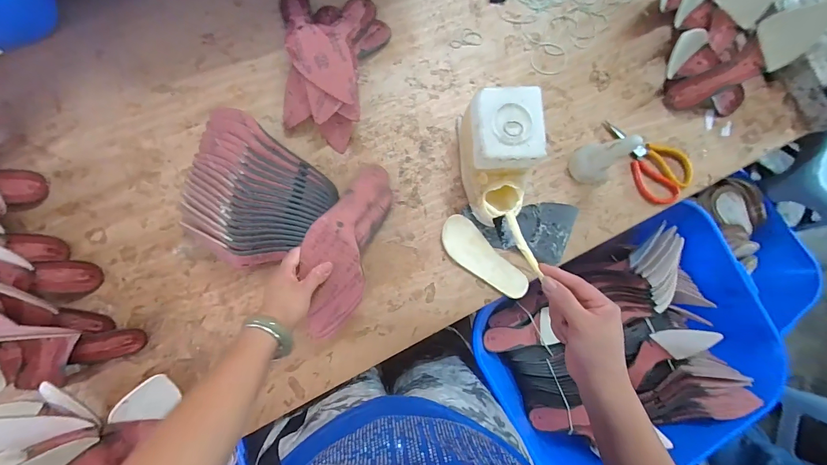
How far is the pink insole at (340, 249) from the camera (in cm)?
56.0
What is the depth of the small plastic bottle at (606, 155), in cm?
59.6
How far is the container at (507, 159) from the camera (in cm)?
58.3
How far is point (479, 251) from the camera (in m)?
0.615
